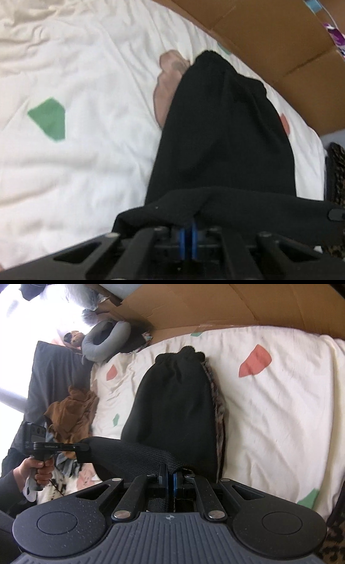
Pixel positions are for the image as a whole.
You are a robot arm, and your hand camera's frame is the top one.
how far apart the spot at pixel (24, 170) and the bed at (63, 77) Around 119mm
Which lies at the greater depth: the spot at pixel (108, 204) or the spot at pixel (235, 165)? The spot at pixel (235, 165)
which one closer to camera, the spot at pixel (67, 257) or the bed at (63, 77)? The spot at pixel (67, 257)
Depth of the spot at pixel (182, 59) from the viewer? Around 360mm
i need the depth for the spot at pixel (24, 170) Around 186mm
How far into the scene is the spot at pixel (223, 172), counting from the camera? Around 285mm
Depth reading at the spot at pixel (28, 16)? Around 225mm
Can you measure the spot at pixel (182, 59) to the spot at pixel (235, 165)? Around 195mm
